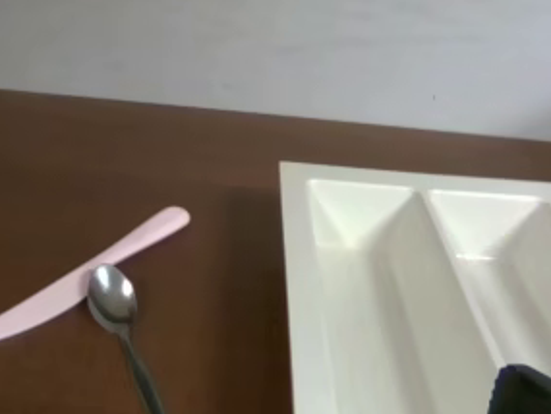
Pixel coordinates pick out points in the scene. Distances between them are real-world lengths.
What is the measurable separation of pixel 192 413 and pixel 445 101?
0.431 meters

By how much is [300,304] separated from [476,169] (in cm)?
32.7

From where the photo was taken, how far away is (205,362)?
336 mm

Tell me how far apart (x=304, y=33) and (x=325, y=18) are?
0.079 ft

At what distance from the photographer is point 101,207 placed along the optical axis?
45.0 centimetres

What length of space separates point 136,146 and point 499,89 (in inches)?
13.68

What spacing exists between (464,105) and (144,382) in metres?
0.440

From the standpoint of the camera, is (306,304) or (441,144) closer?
(306,304)

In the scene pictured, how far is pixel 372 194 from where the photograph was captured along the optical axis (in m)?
0.422

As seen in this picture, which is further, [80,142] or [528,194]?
[80,142]

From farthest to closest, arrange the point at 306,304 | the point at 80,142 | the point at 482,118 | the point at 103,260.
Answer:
the point at 482,118 → the point at 80,142 → the point at 103,260 → the point at 306,304

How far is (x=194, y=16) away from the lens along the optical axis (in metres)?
0.586

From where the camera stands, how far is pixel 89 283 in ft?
1.135

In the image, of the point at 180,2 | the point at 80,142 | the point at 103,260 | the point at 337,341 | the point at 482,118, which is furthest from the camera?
the point at 482,118

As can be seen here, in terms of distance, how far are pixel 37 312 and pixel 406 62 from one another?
417 mm

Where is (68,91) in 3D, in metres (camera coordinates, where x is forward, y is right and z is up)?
(0.627, -0.215, 0.119)

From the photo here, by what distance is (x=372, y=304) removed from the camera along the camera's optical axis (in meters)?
0.390

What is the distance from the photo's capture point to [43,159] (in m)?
0.503

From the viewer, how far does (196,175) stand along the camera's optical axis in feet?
1.667

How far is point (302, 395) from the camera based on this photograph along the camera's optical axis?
25.6 cm

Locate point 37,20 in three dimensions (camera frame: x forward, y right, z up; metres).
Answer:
(0.587, -0.234, 0.184)

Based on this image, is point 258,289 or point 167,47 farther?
point 167,47

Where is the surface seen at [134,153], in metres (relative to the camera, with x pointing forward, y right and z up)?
(0.531, -0.122, 0.046)
